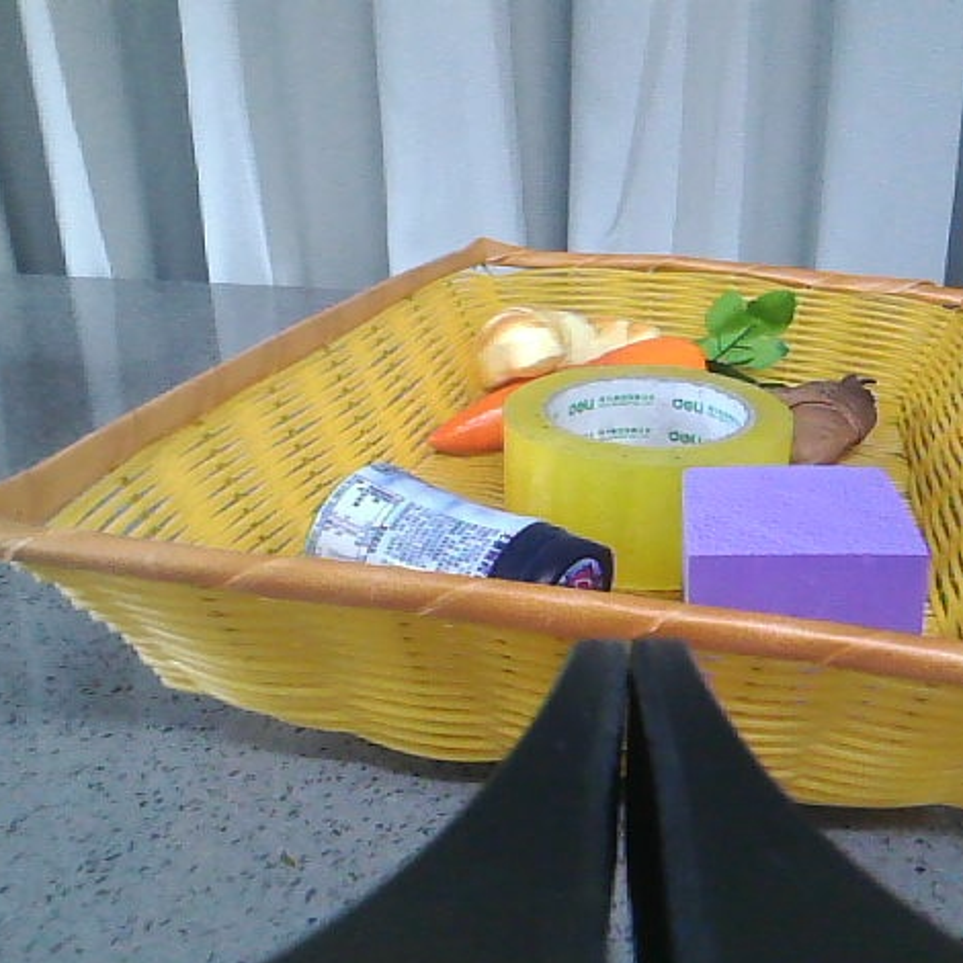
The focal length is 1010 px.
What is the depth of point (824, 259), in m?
0.728
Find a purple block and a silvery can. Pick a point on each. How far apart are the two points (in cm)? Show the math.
Purple block: at (802, 541), depth ≈ 25.8 cm
Silvery can: at (453, 537), depth ≈ 28.0 cm
Gap across the image ≈ 9.3 cm
Depth gap = 28.0 - 25.8 = 2.2 cm
Straight-line distance = √(gap across the image² + depth gap²) = √(9.3² + 2.2²) = 9.6 cm
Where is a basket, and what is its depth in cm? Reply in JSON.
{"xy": [449, 666], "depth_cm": 23.6}
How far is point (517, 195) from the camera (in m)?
0.719
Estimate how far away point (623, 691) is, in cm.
9.8
